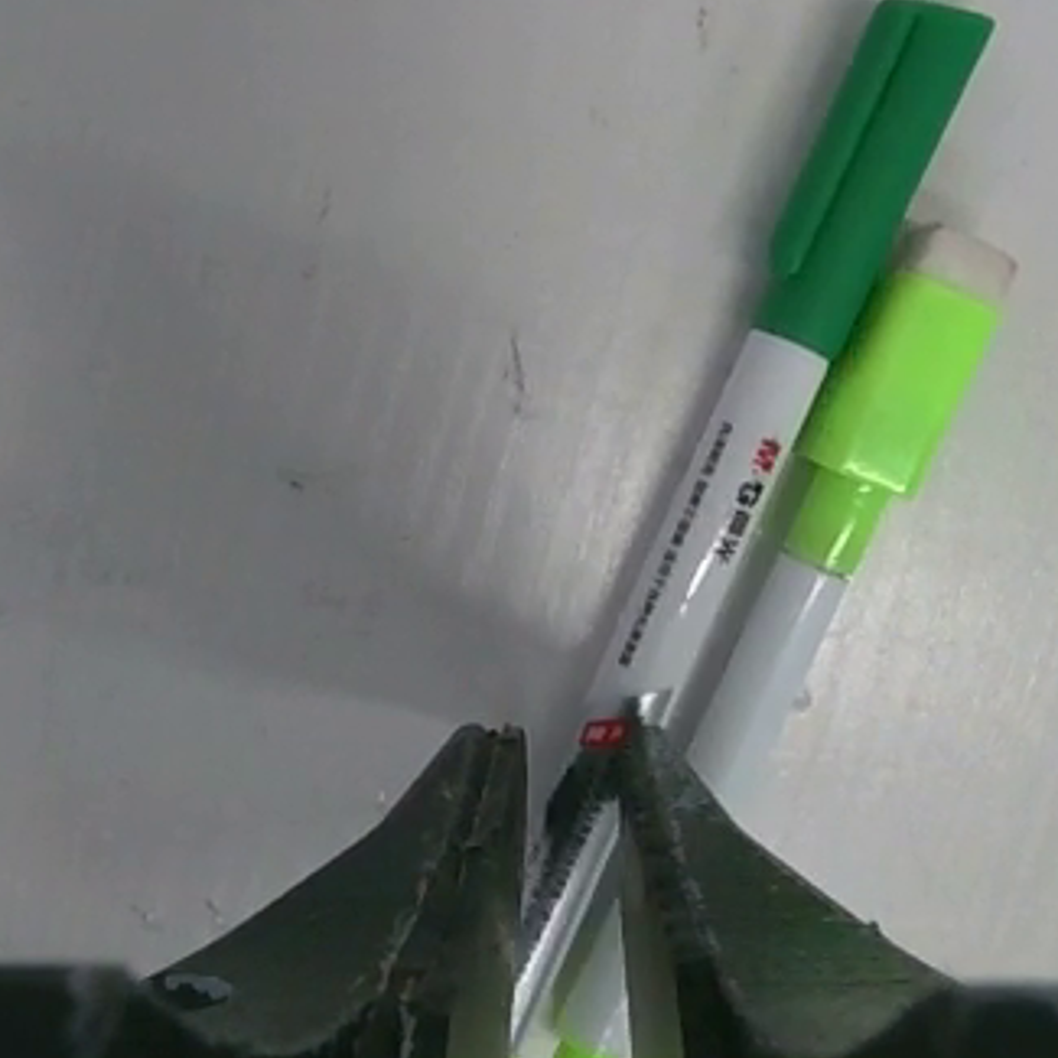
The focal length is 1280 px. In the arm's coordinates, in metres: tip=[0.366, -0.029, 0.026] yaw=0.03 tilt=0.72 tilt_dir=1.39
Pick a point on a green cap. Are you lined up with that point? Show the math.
Green cap: pixel (831, 245)
Where the gripper would land if lowered vertically: (559, 738)
Offset right in the image ≈ 0.029 m
Offset up in the image ≈ 0.058 m
Image right, in the arm's axes = (cos(yaw), sin(yaw)) = (cos(0.03), sin(0.03)) = (1.000, 0.030)
Image up, in the arm's axes = (-sin(yaw), cos(yaw)) = (-0.030, 1.000)
Move = offset right * image right + offset up * image up = 0.029 * (1.000, 0.030) + 0.058 * (-0.030, 1.000) = (0.027, 0.059) m
Target = tip + move = (0.366, -0.029) + (0.027, 0.059) = (0.393, 0.030) m
Length of the move = sqrt(0.027^2 + 0.059^2) = 0.065 m
Lined up (within 0.02 m)? 0.065 >= 0.02, so no
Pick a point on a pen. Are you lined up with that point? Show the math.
Pen: pixel (896, 389)
Where the gripper would land if lowered vertically: (559, 738)
Offset right in the image ≈ 0.036 m
Offset up in the image ≈ 0.042 m
Image right, in the arm's axes = (cos(yaw), sin(yaw)) = (cos(0.03), sin(0.03)) = (1.000, 0.030)
Image up, in the arm's axes = (-sin(yaw), cos(yaw)) = (-0.030, 1.000)
Move = offset right * image right + offset up * image up = 0.036 * (1.000, 0.030) + 0.042 * (-0.030, 1.000) = (0.035, 0.043) m
Target = tip + move = (0.366, -0.029) + (0.035, 0.043) = (0.401, 0.014) m
Length of the move = sqrt(0.035^2 + 0.043^2) = 0.055 m
Lined up (within 0.02 m)? 0.055 >= 0.02, so no
